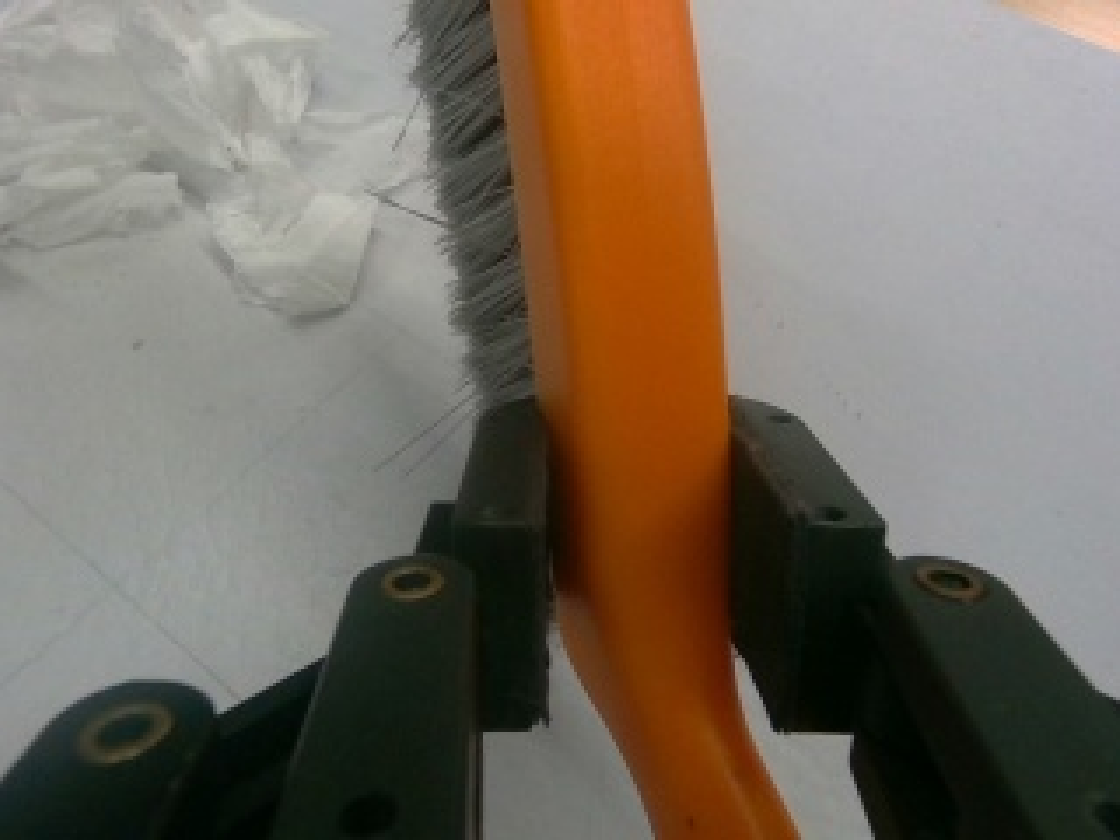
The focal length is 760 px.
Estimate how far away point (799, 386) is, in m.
0.209
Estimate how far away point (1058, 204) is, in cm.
26.2
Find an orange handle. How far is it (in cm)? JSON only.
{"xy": [596, 54], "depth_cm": 8.3}
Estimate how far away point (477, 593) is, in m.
0.074
